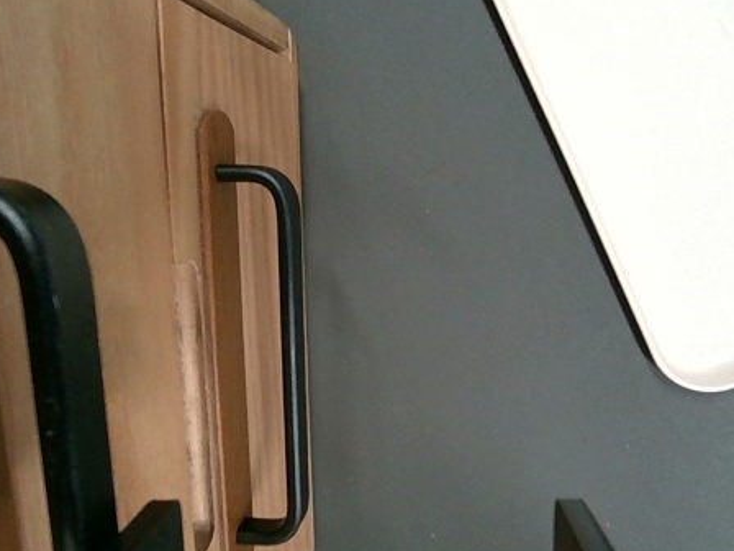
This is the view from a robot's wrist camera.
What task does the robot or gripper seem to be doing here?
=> It seems to be reaching toward a handle, perhaps to open or close a drawer or door.
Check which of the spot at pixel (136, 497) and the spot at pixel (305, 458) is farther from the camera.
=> the spot at pixel (305, 458)
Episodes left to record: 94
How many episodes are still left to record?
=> 94 episodes
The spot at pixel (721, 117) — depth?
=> 13.4 in
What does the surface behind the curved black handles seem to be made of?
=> Light brown wood
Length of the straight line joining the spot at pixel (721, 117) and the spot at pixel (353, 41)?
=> 8.4 in
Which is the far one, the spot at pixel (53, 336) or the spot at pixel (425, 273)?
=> the spot at pixel (425, 273)
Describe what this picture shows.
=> A close view of a wooden front with black handles beside a plain grey surface, with part of a white, round-cornered object at the upper right and dark gripper tips at the bottom edge.
